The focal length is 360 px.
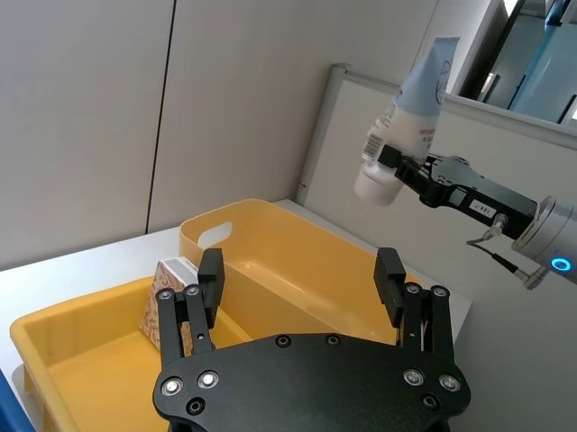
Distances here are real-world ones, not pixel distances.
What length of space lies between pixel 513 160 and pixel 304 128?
1.454ft

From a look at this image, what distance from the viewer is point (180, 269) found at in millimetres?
389

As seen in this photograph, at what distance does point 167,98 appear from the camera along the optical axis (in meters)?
0.527

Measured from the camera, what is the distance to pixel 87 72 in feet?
1.391

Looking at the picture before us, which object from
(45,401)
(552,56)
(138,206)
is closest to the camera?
(45,401)

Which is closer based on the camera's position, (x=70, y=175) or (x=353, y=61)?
(x=70, y=175)

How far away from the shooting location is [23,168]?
422 mm

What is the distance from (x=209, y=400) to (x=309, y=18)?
72.8 cm

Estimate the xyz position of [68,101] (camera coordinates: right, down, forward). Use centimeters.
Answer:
(-26.5, -14.3, 42.3)

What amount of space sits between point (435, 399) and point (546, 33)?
7.809 ft

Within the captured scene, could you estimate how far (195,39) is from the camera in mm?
512

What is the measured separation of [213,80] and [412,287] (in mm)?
528

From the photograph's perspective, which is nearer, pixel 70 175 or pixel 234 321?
pixel 234 321

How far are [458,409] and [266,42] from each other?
64.7 centimetres

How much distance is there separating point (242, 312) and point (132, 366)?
0.130 meters

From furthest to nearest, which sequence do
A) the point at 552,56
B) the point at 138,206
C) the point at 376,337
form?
the point at 552,56 > the point at 138,206 > the point at 376,337

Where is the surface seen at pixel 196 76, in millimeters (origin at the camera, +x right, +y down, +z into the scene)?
(-143, -222, 547)

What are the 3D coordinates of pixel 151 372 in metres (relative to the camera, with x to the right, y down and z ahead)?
(-0.147, 0.164, 0.380)

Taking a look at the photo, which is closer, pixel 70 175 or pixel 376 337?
pixel 70 175

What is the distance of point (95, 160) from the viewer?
1.599 ft

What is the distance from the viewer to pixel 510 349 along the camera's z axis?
0.705 meters

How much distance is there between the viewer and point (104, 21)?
41.0 cm

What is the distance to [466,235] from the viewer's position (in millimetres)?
719
